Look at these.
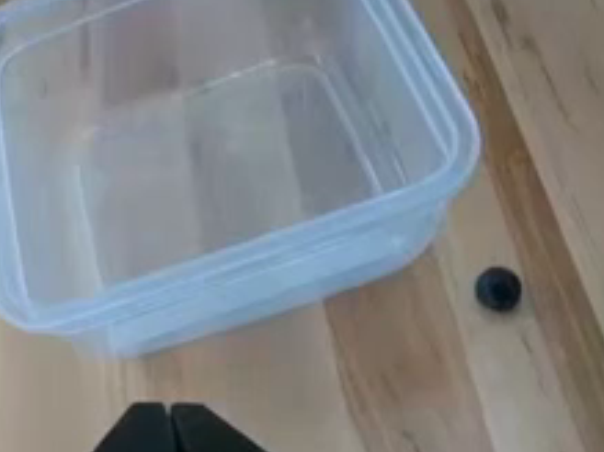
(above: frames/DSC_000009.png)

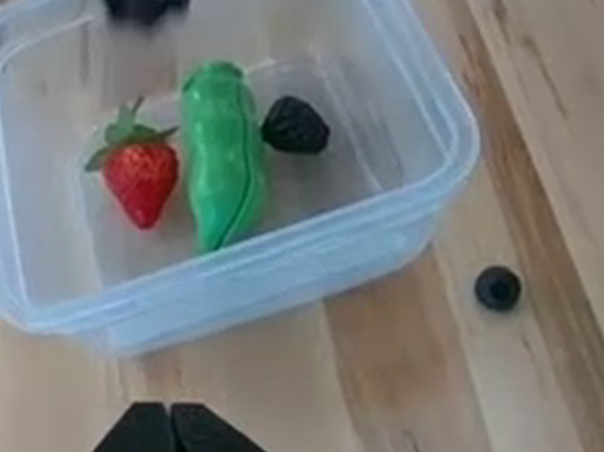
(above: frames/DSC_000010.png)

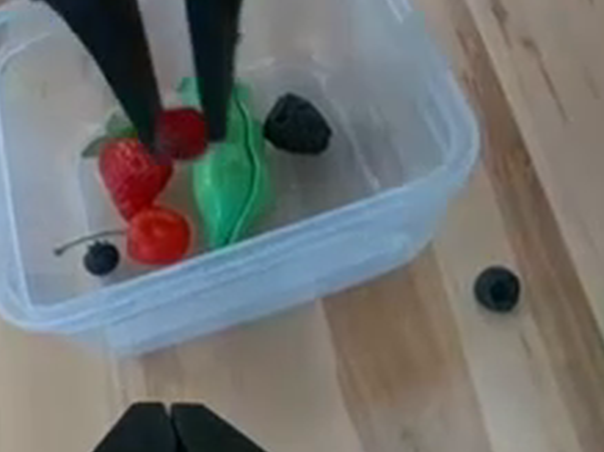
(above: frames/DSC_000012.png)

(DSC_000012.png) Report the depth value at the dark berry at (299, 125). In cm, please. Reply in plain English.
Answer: Approximately 37.3cm.
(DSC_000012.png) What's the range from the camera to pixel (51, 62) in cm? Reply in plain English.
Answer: I'd say 38.8cm.
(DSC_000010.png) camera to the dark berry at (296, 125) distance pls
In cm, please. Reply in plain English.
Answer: Around 37.2cm.
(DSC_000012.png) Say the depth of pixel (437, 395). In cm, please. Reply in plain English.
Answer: Depth: 31.4cm.
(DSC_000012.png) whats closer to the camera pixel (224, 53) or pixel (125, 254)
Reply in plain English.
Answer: Pixel (224, 53) is the nearer one.
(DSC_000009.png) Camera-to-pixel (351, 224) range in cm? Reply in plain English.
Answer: About 29.0cm from the camera.
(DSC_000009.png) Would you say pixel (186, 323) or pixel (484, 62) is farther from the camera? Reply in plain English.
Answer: My answer is pixel (484, 62).
